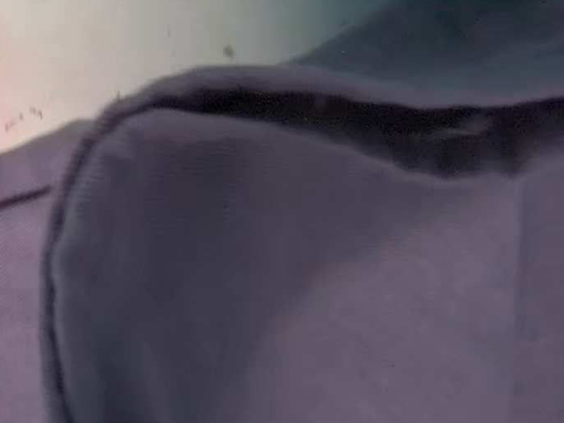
Q: Given 40cm, is the surface at (89, 83) nearer the camera than that?
A: Yes
Q: What's the length of the vector from the surface at (15, 180) to the surface at (89, 83)?
A: The distance separating the surface at (15, 180) and the surface at (89, 83) is roughly 5.0cm.
Q: Along the viewing direction, how far away is the surface at (509, 421)?
A: The surface at (509, 421) appears at a camera distance of 22.7cm.
